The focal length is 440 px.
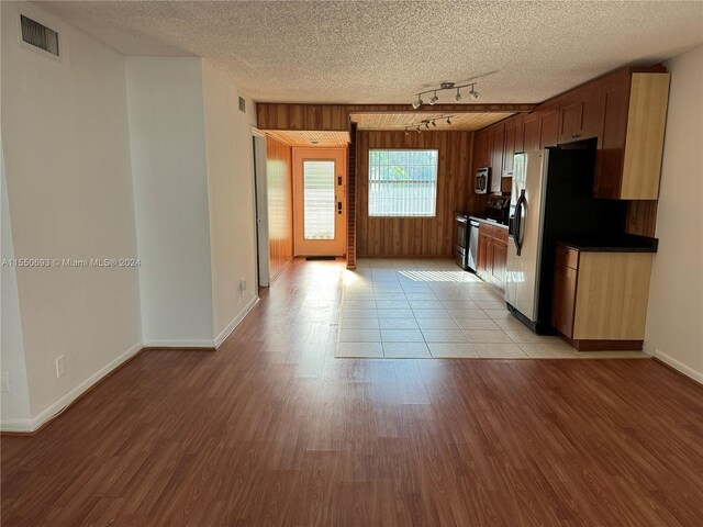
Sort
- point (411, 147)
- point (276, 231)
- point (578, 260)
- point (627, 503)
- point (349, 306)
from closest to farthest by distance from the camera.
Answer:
point (627, 503)
point (578, 260)
point (349, 306)
point (276, 231)
point (411, 147)

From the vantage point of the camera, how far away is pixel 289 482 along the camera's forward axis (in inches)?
82.7

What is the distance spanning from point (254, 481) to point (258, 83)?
3599 millimetres

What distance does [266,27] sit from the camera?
2.79m

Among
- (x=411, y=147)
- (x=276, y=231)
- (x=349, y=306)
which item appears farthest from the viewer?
(x=411, y=147)

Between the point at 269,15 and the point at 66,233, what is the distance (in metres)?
1.84

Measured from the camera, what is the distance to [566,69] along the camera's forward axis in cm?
379

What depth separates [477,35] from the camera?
294 centimetres

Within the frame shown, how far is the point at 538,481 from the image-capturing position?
211 cm

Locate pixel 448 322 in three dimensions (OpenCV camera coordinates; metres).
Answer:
(1.03, 0.62, 4.61)

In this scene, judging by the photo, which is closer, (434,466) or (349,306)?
(434,466)

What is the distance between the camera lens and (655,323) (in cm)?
368

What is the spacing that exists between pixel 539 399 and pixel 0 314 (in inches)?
130

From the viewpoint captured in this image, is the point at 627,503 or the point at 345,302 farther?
the point at 345,302

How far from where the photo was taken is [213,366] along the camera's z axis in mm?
3475

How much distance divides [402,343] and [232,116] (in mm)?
2735

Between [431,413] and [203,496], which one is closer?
[203,496]

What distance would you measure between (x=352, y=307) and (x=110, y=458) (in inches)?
124

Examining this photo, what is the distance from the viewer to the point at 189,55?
11.1 feet

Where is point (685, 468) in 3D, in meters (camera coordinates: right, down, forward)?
(1.71, 1.05, 2.23)

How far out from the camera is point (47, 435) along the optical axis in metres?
2.47

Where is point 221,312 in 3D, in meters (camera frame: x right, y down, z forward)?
(-1.20, 0.45, 4.01)

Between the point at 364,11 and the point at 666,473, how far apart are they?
2.95m
